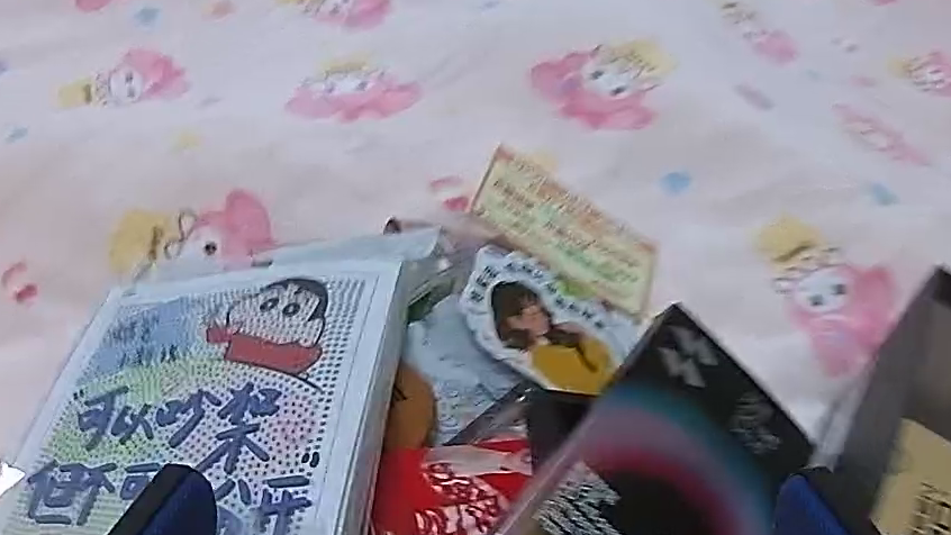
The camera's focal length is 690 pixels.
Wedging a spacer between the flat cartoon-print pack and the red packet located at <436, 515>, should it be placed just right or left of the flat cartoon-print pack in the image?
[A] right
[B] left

[A] right

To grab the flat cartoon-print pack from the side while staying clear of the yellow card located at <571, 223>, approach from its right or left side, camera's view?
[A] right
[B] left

[B] left

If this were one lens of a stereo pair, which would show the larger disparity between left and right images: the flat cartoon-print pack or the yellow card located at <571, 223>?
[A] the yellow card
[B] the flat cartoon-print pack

[B] the flat cartoon-print pack

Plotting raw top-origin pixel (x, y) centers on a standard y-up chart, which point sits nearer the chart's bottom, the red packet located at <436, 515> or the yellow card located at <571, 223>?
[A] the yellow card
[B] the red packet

[A] the yellow card

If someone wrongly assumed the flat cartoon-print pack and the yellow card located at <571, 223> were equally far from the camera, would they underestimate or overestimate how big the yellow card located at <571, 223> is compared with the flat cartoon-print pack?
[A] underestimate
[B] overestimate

[A] underestimate

